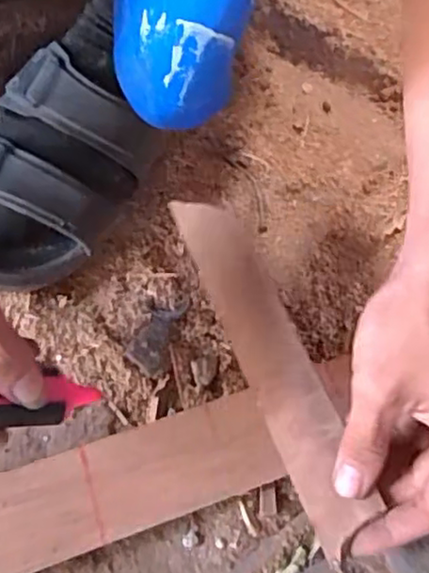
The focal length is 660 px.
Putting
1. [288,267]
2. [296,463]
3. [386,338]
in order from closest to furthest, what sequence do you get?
[386,338] → [296,463] → [288,267]

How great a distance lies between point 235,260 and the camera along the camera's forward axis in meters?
0.407

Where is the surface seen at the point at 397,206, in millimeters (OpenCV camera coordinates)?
(134, -59, 483)

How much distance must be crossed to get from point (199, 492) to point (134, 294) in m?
0.130

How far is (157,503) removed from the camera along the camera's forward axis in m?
0.368

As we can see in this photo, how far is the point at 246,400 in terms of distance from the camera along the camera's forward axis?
1.271 feet

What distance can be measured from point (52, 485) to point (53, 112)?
0.217m

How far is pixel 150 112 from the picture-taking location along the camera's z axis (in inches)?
12.94

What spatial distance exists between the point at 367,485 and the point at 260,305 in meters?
0.116

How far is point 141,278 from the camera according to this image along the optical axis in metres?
0.437

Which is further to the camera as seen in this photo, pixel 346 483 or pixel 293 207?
pixel 293 207

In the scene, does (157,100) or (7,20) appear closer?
(157,100)

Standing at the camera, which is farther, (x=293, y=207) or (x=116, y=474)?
(x=293, y=207)

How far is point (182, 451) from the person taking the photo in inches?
14.91

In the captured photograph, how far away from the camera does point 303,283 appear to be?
1.495ft

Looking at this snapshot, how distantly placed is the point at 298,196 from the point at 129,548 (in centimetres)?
26.1

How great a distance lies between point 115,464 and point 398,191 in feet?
0.922

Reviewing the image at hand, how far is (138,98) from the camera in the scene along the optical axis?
0.330 m

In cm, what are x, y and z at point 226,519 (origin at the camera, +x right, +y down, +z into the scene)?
(0.7, 13.1, 38.2)

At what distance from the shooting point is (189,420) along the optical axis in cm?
38.5

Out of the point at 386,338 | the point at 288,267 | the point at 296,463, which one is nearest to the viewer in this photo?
the point at 386,338

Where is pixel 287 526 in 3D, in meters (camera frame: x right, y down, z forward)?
(0.041, 0.134, 0.380)

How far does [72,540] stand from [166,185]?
23.7 cm
